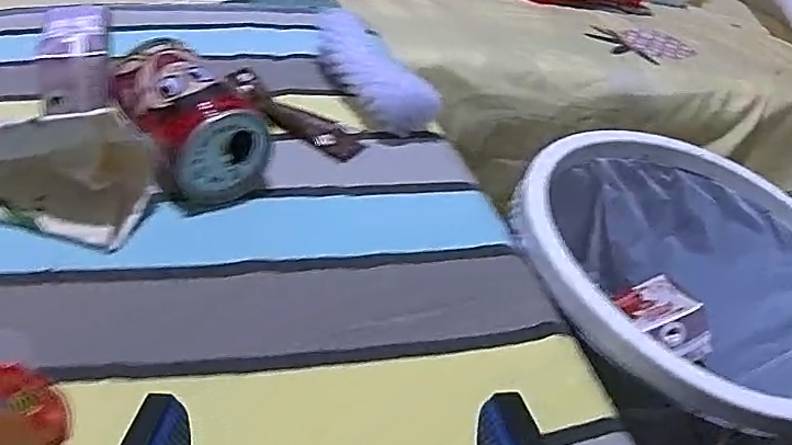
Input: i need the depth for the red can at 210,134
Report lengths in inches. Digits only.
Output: 11.2
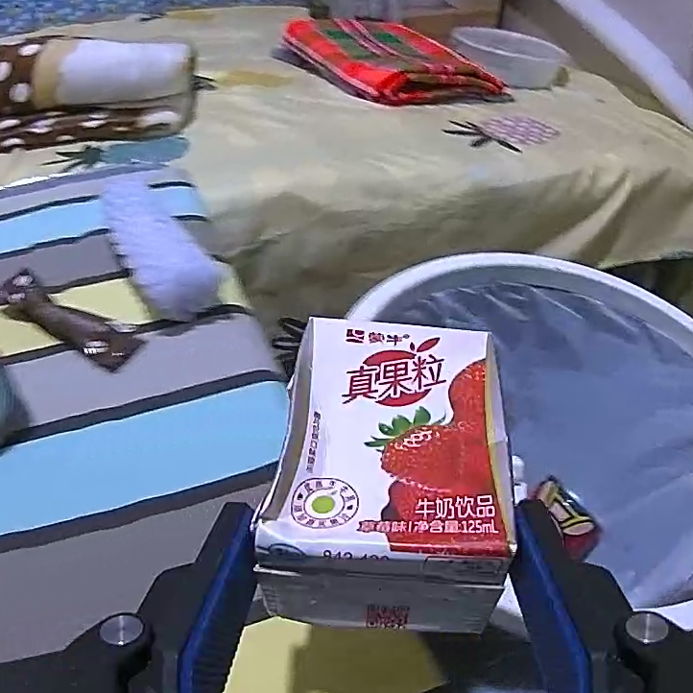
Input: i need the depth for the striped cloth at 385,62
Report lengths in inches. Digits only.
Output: 31.9
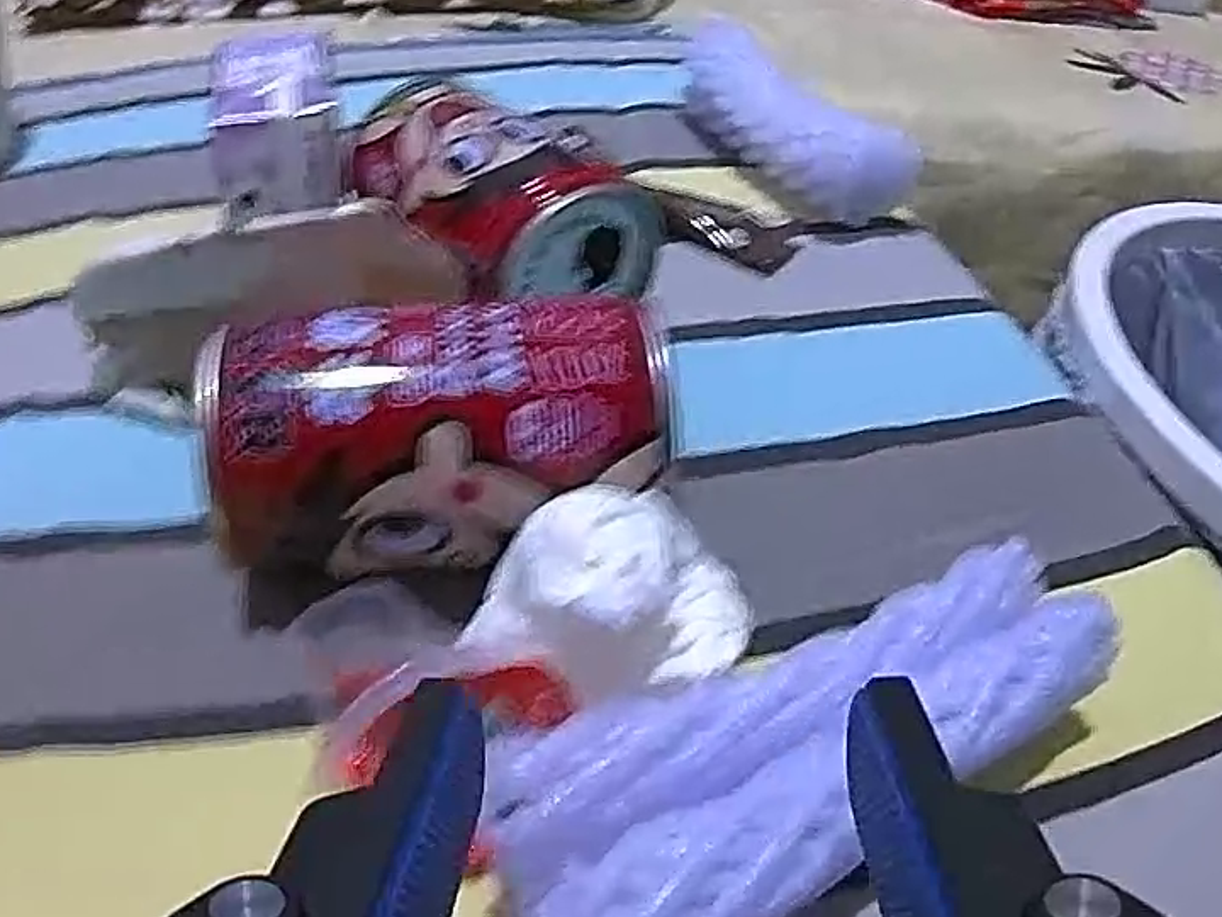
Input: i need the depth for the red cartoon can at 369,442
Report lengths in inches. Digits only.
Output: 6.8
